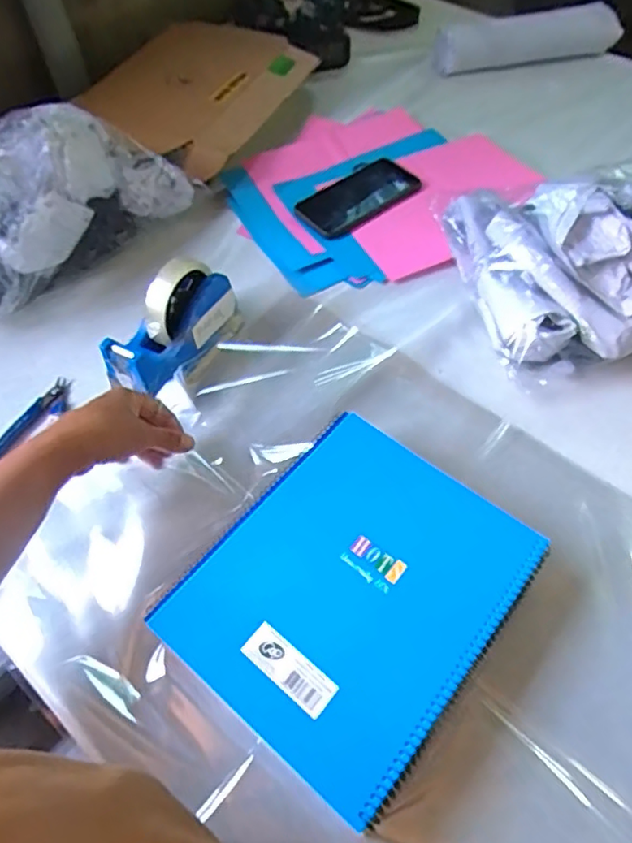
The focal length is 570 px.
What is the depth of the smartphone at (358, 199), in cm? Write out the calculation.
Edge pixels: (307, 226), (408, 171)
True size across the view ≈ 15.7 cm
Apparent size = √((408 - 307)² + (226 - 171)²) = 115 px
Depth = focal length × true size / apparent size = 570 × 15.7 / 115 = 77.8 cm
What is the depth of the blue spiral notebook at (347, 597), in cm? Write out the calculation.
Edge pixels: (480, 495), (256, 733)
True size across the view ≈ 25.4 cm
Apparent size = √((480 - 256)² + (733 - 495)²) = 327 px
Depth = focal length × true size / apparent size = 570 × 25.4 / 327 = 44.3 cm
